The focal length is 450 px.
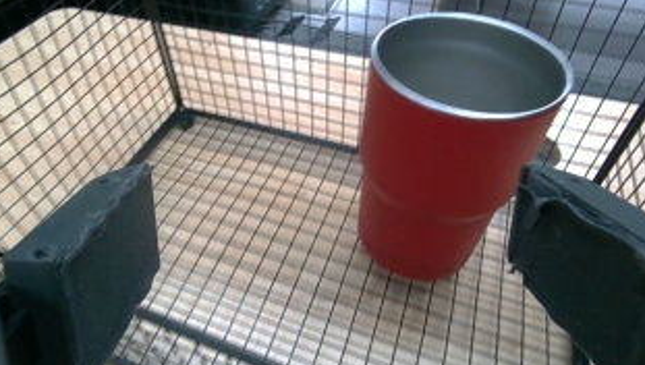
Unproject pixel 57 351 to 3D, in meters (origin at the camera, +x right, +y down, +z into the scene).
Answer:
(-0.039, 0.025, 0.064)

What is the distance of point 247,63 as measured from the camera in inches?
17.31

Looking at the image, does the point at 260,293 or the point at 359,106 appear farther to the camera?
the point at 359,106

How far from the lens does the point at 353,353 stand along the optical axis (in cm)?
25.3

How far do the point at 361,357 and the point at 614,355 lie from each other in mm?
193

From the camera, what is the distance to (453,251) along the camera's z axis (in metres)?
0.247

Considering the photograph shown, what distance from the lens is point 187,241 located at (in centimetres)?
30.2

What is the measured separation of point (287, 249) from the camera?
0.297m

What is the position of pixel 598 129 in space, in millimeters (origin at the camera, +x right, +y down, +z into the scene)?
(224, -43, 377)

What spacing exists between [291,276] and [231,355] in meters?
0.131

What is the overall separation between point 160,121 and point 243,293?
0.193 meters

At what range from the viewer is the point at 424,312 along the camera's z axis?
268mm

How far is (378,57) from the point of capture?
19.9cm

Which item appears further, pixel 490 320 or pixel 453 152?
pixel 490 320

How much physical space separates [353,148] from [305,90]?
0.095 m

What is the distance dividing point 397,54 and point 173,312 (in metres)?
0.195

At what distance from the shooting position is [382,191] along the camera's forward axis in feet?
0.743

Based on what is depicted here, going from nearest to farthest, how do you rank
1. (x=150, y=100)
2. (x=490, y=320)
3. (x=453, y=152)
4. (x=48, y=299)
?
(x=48, y=299), (x=453, y=152), (x=490, y=320), (x=150, y=100)

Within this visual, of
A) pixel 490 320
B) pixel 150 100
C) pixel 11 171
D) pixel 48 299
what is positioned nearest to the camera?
pixel 48 299

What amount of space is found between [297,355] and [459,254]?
0.105 m

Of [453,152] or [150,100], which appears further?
[150,100]

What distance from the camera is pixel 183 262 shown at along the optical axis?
0.291 metres

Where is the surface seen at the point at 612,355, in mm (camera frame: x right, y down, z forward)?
(44, 26, 72)
